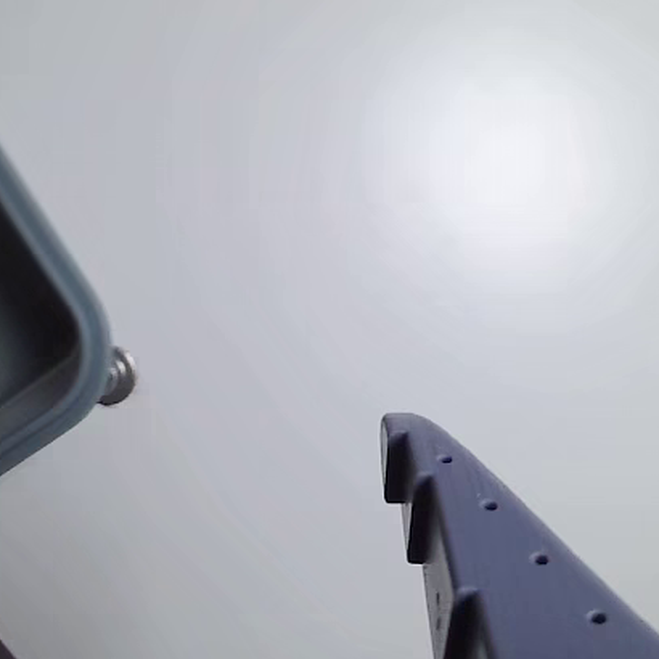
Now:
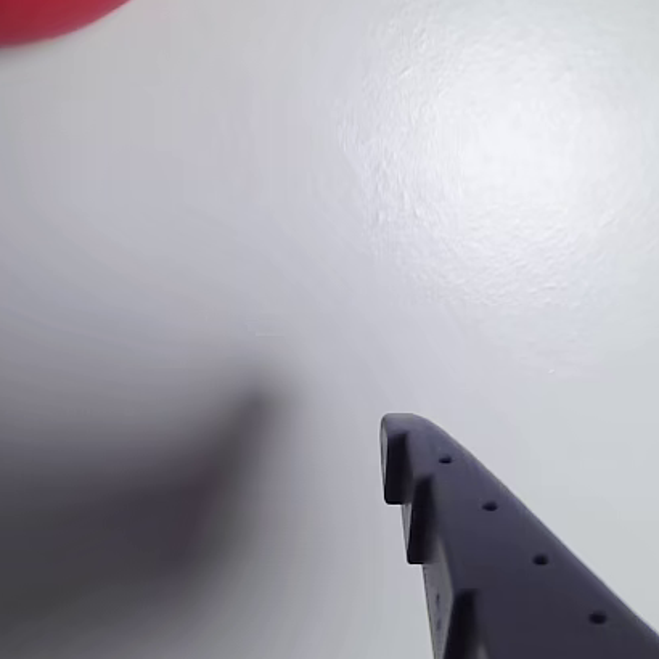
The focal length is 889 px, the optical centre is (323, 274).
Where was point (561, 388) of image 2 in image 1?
[511, 135]
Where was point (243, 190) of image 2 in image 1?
[348, 18]
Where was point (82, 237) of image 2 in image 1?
[261, 32]
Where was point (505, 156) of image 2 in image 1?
[482, 17]
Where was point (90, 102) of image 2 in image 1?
out of view
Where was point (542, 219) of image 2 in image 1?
[500, 48]
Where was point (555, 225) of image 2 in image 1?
[507, 52]
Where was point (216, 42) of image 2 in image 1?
out of view
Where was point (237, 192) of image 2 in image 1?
[344, 19]
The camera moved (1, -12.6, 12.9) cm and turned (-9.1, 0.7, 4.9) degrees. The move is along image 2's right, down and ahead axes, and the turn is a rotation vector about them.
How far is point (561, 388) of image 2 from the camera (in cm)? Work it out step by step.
Same point in image 1: (511, 135)
Lens distortion: too large to triangulate
Depth: about 16.9 cm
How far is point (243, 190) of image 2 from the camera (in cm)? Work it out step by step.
Same point in image 1: (348, 18)
Lens distortion: too large to triangulate
Depth: about 16.4 cm
